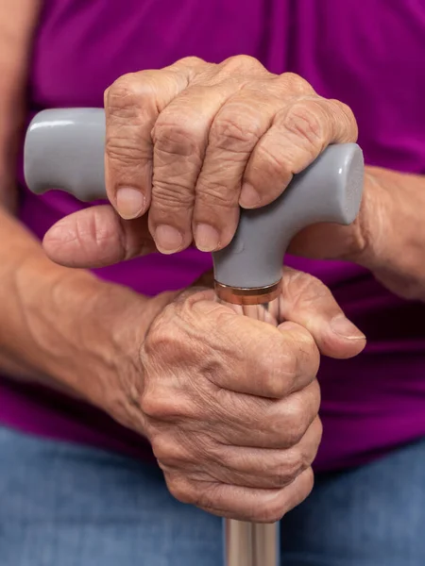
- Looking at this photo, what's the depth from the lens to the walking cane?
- 43.9 cm.
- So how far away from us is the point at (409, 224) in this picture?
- 49.8 cm.
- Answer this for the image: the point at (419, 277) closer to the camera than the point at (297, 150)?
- No.
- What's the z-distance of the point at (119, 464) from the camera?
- 61.0 cm.
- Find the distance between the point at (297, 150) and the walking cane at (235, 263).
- 5.9 cm.
